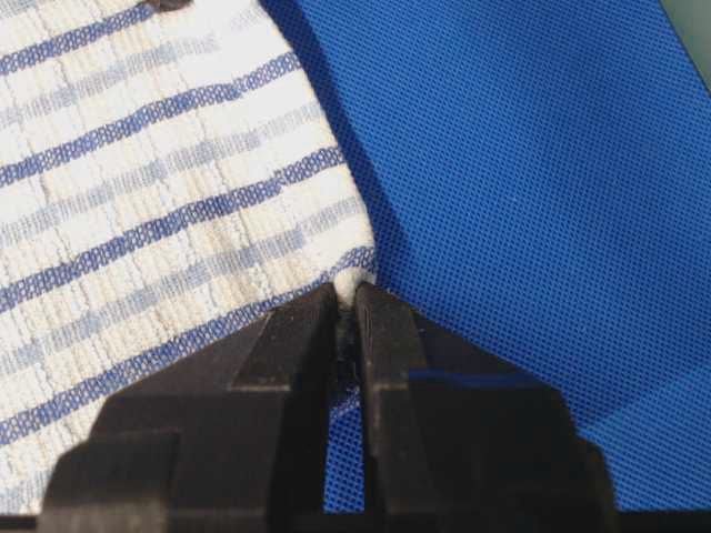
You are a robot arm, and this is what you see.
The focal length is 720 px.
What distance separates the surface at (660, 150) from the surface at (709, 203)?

1.9 cm.

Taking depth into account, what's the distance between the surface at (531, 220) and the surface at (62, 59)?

12.4 cm.

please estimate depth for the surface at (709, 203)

18.9 cm.

